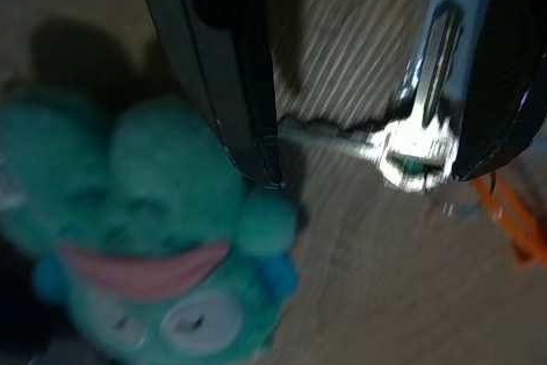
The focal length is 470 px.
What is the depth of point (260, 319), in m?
0.146
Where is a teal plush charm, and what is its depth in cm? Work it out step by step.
Pixel: (162, 250)
Endpoints: (8, 96), (264, 346)
Size in pixels = sqrt((264 - 8)^2 + (346 - 96)^2) = 358 px
Physical size: about 10.0 cm
Depth = focal length * physical size / size in pixels = 470 * 10.0 / 358 = 13.1 cm
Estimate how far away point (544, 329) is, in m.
0.182
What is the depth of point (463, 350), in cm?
19.6
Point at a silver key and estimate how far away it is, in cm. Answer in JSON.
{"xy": [412, 149], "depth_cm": 13.1}
